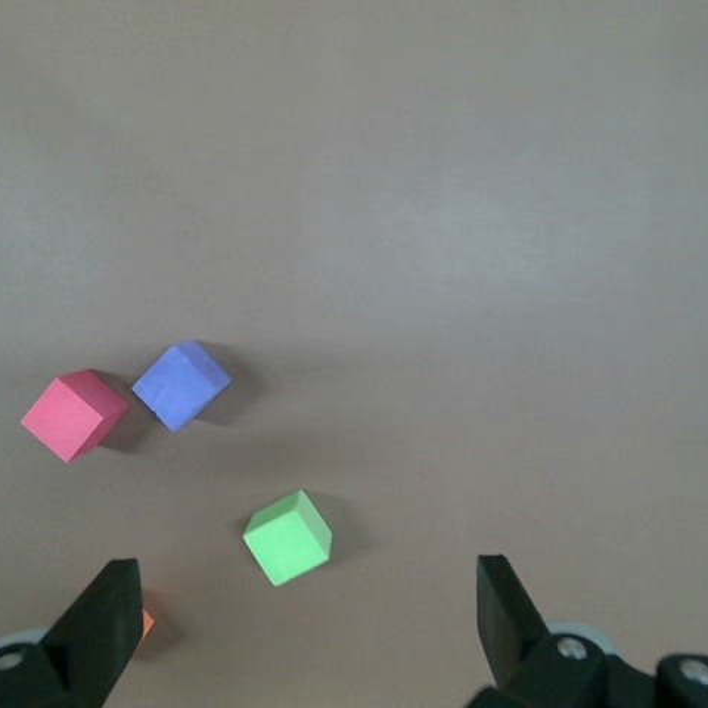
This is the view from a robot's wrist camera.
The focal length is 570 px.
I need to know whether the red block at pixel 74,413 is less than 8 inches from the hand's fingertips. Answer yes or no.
no
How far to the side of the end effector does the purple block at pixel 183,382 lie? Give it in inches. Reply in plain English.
Should be 5 inches to the left.
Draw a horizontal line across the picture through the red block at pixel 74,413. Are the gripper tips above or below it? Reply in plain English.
The gripper tips appear below the red block at pixel 74,413 in the picture.
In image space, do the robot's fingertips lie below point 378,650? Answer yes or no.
No.
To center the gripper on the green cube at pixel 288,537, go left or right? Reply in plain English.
I'm going with left.
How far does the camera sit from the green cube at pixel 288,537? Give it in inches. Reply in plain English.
Somewhere near 21 inches.
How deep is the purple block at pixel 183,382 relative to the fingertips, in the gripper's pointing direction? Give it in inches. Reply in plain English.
15 inches from the fingertips.
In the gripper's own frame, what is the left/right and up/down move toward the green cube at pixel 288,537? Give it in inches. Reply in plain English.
Go 2 inches to the left and 6 inches down.
